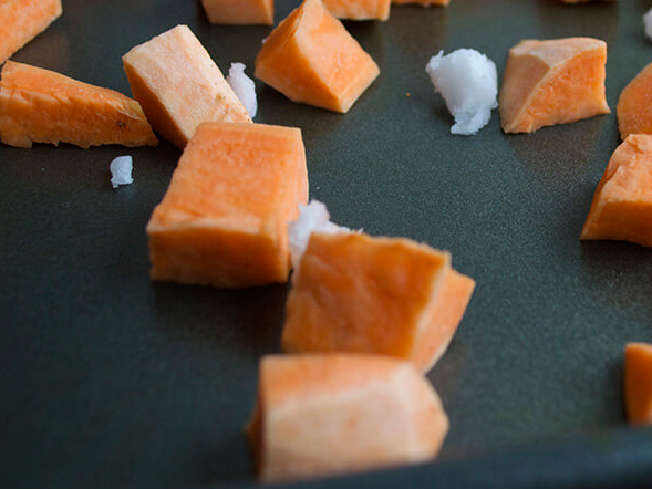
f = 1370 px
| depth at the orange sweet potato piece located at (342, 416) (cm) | 20 |
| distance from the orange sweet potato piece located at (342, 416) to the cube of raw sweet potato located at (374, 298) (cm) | 3 |
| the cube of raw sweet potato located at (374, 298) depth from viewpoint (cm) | 23 |
